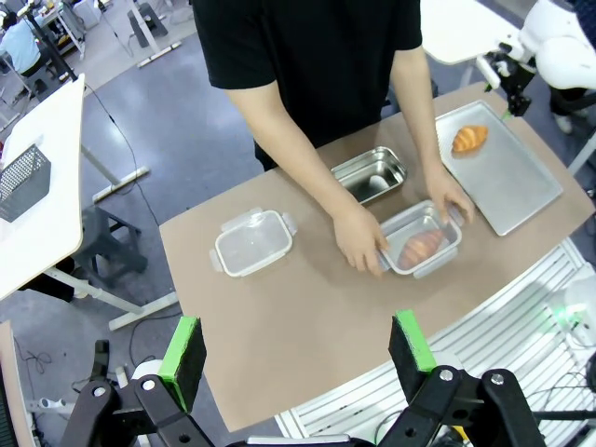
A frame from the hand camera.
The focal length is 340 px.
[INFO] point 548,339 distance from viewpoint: 743 millimeters
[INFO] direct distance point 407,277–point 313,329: 251 millimeters
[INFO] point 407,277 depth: 764 millimeters
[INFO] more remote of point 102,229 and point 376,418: Point 102,229
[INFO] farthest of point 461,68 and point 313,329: Point 461,68
